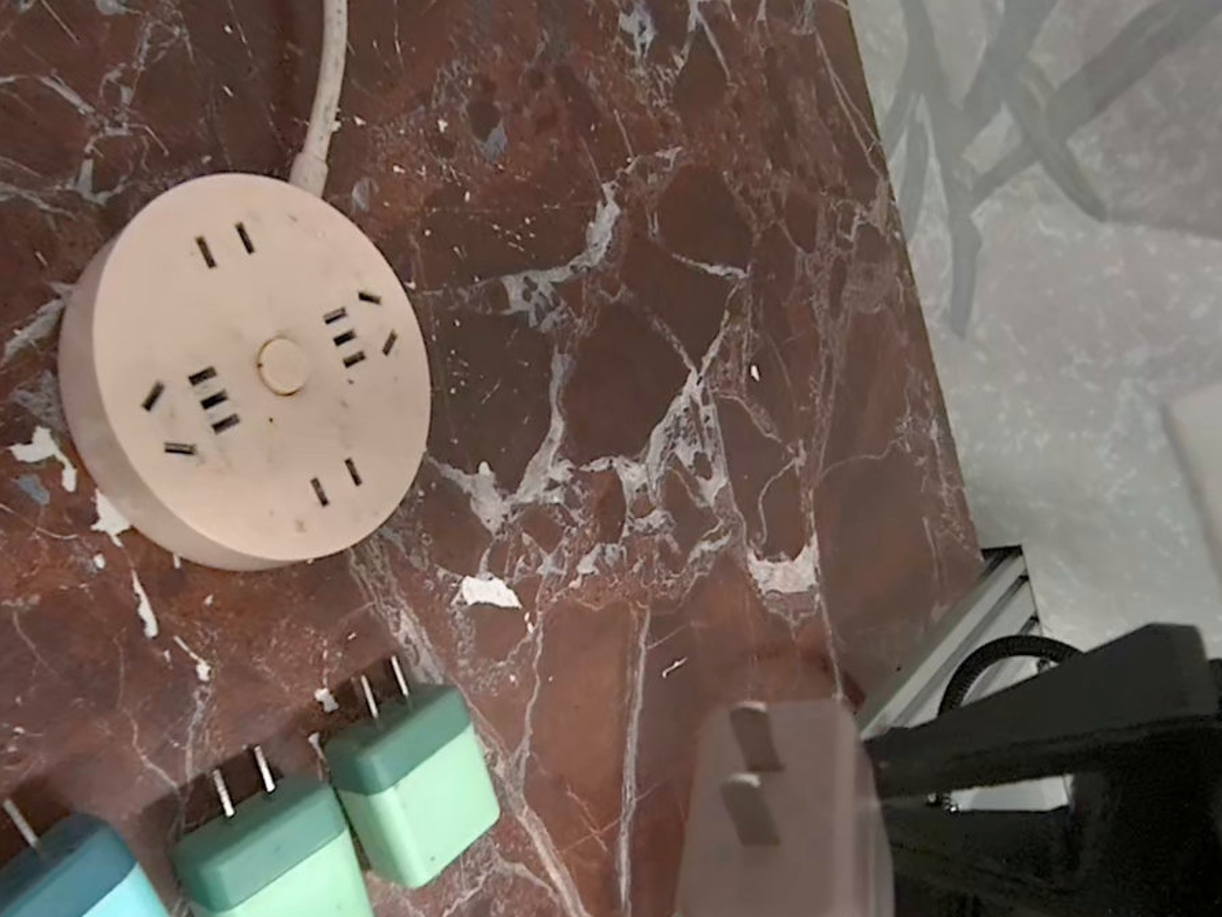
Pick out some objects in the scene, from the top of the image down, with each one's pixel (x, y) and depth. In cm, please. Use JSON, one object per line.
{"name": "round pink power strip", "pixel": [245, 376], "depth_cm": 25.0}
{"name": "green charger", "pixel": [414, 784], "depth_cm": 27.8}

